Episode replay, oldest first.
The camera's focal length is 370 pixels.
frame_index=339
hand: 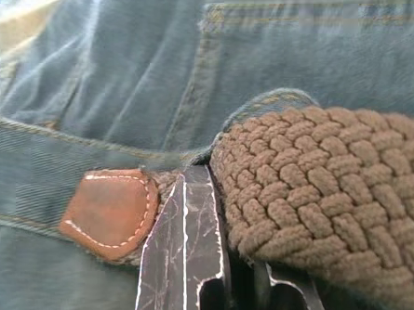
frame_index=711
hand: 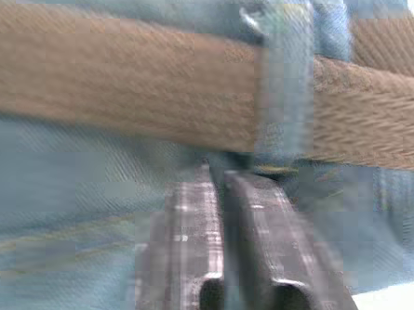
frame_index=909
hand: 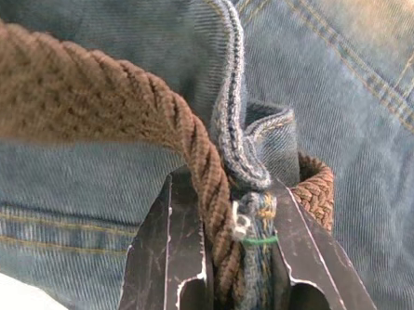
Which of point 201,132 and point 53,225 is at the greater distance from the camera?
Point 53,225
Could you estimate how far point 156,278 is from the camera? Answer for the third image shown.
2.3 inches
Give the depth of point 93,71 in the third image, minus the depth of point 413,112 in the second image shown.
-1.0 inches
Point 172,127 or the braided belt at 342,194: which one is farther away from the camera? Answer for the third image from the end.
Point 172,127
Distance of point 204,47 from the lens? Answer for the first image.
5.8 inches
